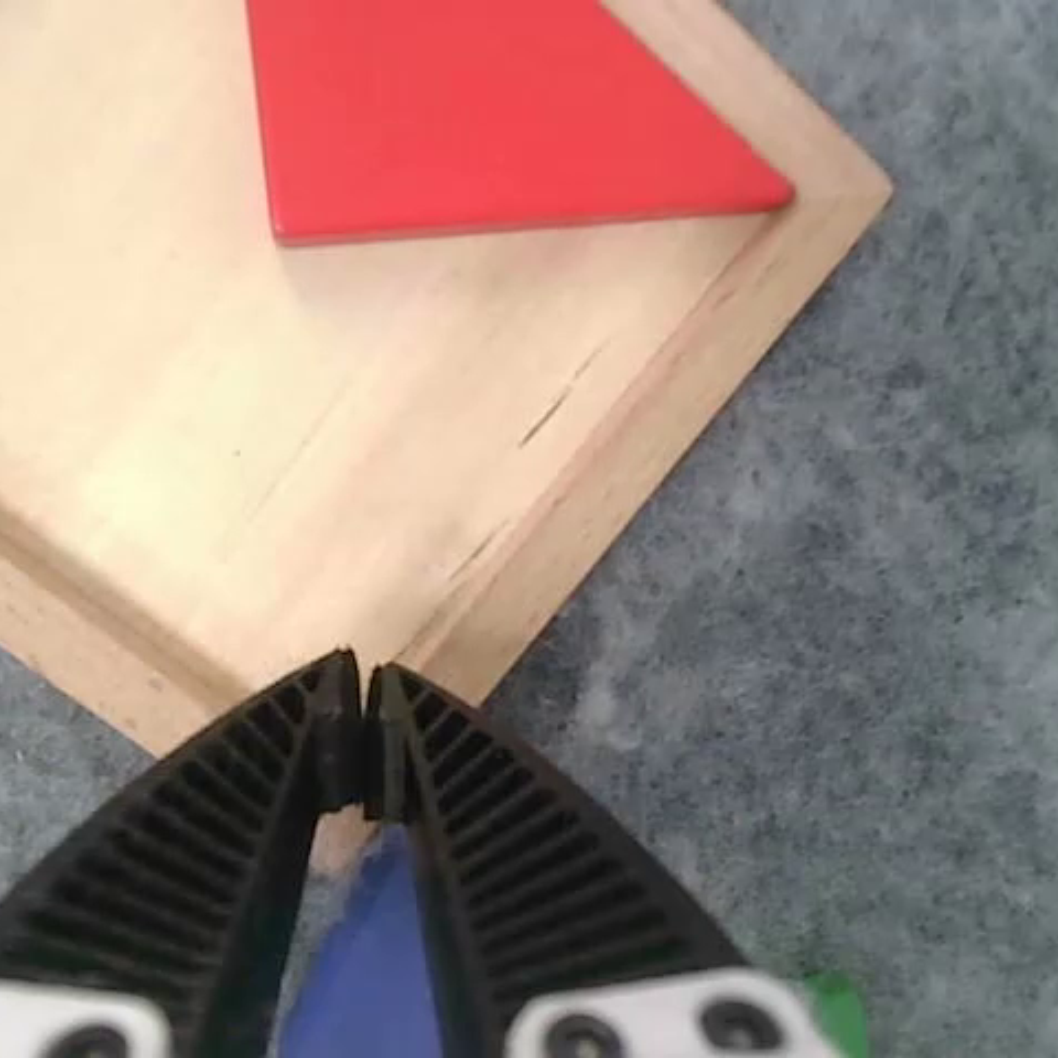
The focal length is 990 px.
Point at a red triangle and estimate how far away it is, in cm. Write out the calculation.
Pixel: (483, 113)
Edge pixels: (258, 124), (696, 96)
Apparent size = √((696 − 258)² + (124 − 96)²) = 439 px
True size ≈ 5.6 cm
Depth = focal length × true size / apparent size = 990 × 5.6 / 439 = 12.6 cm
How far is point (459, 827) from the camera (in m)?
0.10
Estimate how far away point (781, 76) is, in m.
0.13
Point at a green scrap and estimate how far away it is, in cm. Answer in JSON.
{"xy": [836, 1003], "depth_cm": 15.3}
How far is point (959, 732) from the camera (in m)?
0.16
